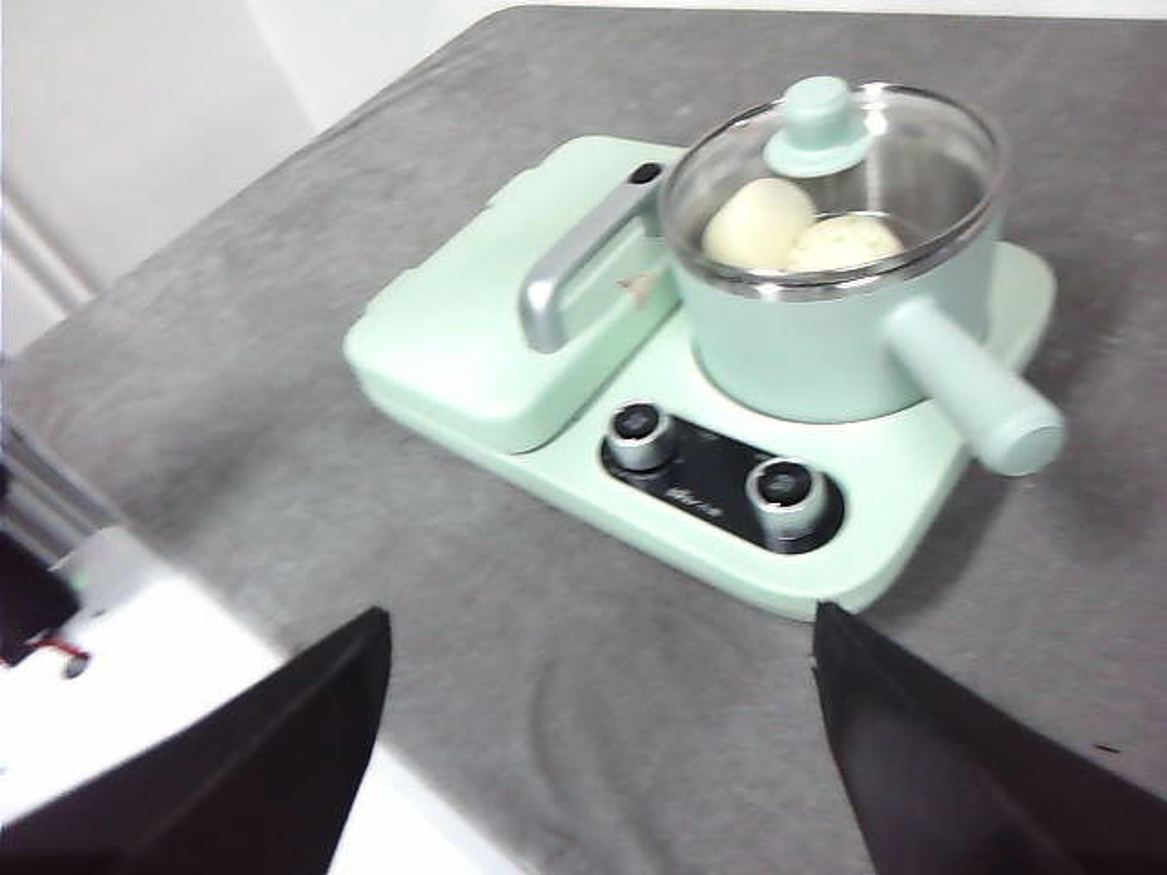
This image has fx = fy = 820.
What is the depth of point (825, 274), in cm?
34.6
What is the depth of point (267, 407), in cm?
63.3
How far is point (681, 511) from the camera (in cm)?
39.5
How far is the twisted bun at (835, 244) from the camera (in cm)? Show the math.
Real size ≈ 5.1 cm
Opposite edges: (790, 251), (894, 236)
Size in pixels = sqrt((894 - 790)^2 + (251 - 236)^2) = 105 px
Distance = focal length * real size / size in pixels = 820 * 5.1 / 105 = 39.8 cm
